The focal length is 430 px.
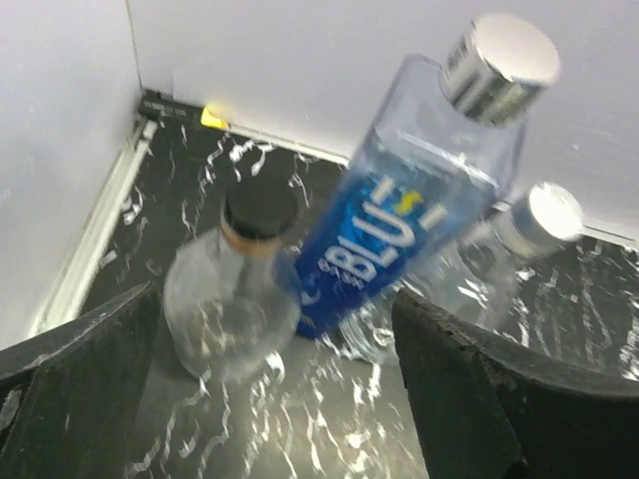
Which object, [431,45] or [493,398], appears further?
[431,45]

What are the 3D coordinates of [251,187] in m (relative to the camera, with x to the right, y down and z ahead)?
(-0.027, -0.020, 0.165)

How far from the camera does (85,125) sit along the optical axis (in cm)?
36.7

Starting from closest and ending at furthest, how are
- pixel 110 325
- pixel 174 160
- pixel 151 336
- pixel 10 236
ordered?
pixel 110 325 → pixel 151 336 → pixel 10 236 → pixel 174 160

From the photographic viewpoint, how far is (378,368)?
16.30 inches

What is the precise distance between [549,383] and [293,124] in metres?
0.454

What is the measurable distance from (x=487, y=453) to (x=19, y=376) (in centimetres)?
8.6

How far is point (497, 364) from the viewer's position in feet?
0.271

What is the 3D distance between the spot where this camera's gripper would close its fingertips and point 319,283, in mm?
141

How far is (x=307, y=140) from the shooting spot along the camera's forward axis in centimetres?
50.1

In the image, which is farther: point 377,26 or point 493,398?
point 377,26

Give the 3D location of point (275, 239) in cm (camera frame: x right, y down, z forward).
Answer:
(-1.8, 0.0, 16.9)

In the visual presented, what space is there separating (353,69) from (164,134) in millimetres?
212

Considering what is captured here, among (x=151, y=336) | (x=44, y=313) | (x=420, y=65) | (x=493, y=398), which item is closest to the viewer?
(x=493, y=398)

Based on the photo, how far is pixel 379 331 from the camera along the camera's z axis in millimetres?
424

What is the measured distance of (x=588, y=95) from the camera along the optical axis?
0.418 meters

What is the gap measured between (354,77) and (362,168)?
0.905 feet

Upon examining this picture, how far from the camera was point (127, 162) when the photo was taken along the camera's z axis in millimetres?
438

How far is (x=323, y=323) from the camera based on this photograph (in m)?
0.353

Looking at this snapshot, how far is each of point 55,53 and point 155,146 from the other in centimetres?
16.4

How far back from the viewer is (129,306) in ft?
0.385

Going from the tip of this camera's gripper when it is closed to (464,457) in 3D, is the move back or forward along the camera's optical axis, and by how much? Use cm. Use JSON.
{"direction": "back", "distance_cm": 5.4}

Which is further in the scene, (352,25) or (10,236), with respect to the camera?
(352,25)

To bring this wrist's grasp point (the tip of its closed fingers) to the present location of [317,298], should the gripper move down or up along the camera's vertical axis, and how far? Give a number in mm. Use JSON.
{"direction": "down", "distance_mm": 24}

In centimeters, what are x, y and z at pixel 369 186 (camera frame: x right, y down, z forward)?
(2.2, -2.3, 19.3)

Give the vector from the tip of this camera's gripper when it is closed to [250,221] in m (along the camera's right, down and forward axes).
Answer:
(-0.010, -0.026, 0.010)
